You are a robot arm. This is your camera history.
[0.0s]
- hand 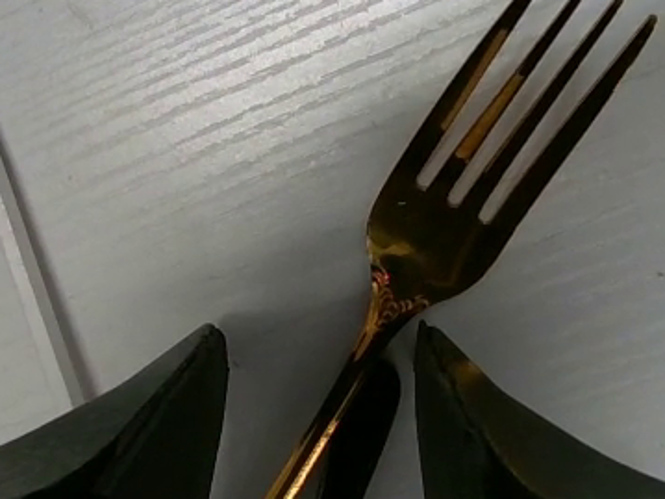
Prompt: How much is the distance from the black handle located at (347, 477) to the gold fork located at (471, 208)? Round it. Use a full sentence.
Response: A string stretched from the black handle located at (347, 477) to the gold fork located at (471, 208) would measure 6 cm.

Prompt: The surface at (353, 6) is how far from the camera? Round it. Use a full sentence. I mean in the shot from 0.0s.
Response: The surface at (353, 6) is at a depth of 14 cm.

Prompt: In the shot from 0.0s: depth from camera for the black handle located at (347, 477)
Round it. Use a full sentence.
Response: Seen from the camera, the black handle located at (347, 477) lies at a depth of 15 cm.

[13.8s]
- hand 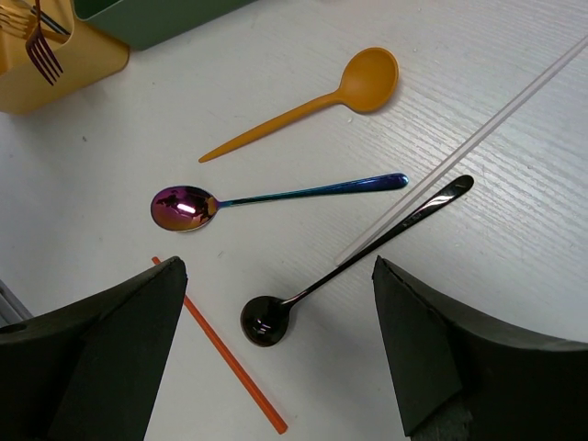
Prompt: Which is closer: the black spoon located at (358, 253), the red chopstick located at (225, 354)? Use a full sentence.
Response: Measured from the camera, the closer of the black spoon located at (358, 253) and the red chopstick located at (225, 354) is the black spoon.

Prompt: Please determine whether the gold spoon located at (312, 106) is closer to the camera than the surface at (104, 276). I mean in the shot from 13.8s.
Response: Yes.

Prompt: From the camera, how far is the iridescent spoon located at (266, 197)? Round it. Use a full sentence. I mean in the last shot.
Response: From the look of it, the iridescent spoon located at (266, 197) is 29 cm from the camera.

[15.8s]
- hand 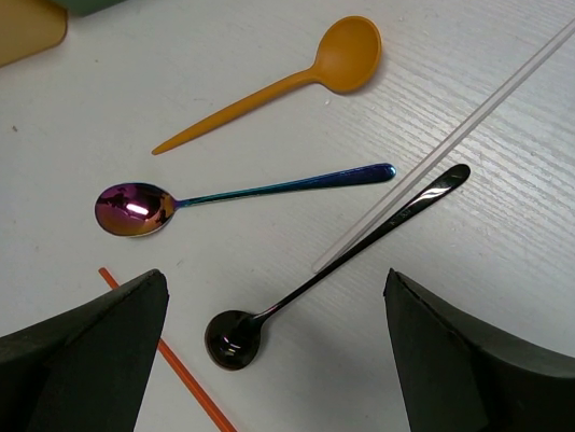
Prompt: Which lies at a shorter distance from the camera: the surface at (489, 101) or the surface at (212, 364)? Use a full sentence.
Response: Comparing how far the surface at (489, 101) and the surface at (212, 364) are from the camera, the nearer is the surface at (489, 101).

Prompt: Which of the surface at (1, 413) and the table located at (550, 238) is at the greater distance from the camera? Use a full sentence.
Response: From the camera's viewpoint, the farther of the surface at (1, 413) and the table located at (550, 238) is the table located at (550, 238).

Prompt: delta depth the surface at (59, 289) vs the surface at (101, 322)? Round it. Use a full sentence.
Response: The distance from the camera to the surface at (59, 289) minus the distance to the surface at (101, 322) comes out to 25 cm.

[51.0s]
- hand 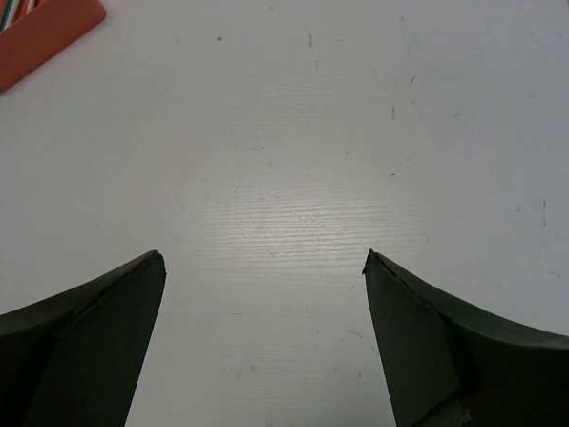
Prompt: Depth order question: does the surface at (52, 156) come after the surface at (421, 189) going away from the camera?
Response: Yes.

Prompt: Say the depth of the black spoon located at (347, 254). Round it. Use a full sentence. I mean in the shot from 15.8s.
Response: The photo places the black spoon located at (347, 254) at a depth of 26 cm.

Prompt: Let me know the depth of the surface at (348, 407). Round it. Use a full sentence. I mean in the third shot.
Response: The distance from the camera to the surface at (348, 407) is 26 cm.

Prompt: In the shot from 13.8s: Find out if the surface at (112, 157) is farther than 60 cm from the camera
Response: No.

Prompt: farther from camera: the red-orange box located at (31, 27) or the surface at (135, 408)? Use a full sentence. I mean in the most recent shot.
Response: Seen from the camera, of the red-orange box located at (31, 27) and the surface at (135, 408) the further one is the red-orange box located at (31, 27).

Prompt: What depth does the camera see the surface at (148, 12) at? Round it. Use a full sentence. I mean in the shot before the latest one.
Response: Along the camera's viewing axis, the surface at (148, 12) is 32 cm out.

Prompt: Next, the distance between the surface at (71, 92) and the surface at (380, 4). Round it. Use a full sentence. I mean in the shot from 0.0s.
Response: The real-world distance between the surface at (71, 92) and the surface at (380, 4) is approximately 6 cm.

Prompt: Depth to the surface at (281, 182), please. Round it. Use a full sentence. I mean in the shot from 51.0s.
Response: The camera is separated from the surface at (281, 182) by 40 cm.

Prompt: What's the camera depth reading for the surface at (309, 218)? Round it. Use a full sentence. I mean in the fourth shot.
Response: The camera is separated from the surface at (309, 218) by 38 cm.

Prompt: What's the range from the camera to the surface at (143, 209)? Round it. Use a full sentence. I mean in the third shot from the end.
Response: The distance between the lens and the surface at (143, 209) is 34 cm.

